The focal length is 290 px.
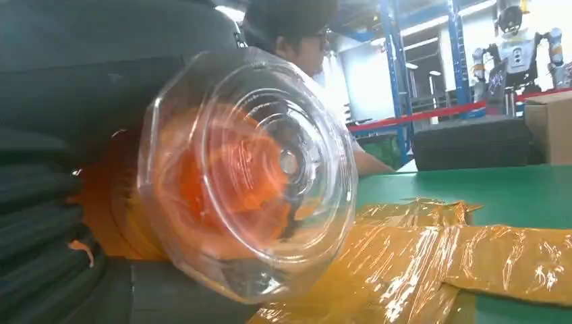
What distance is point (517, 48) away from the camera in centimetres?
235.9

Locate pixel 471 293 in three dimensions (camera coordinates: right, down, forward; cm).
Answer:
(13.4, 9.6, 21.0)

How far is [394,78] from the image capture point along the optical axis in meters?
2.33

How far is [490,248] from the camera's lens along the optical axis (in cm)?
26.2

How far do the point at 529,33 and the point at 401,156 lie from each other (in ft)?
4.65

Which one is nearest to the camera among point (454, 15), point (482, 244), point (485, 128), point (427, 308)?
point (427, 308)

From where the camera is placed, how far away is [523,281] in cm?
21.2

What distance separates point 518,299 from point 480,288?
0.87 inches

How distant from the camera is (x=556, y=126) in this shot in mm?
516

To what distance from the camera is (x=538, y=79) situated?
7.759 feet

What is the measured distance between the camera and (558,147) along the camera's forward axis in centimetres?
51.7

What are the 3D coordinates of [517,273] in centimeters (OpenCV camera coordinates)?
(17.7, 8.5, 22.2)

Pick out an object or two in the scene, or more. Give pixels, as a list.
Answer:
- sheet [432,250]

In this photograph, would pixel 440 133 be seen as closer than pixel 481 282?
No

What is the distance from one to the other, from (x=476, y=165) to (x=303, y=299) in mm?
544

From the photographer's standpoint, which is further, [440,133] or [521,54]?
[521,54]

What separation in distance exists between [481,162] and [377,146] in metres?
2.06

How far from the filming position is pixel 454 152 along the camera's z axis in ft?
2.04
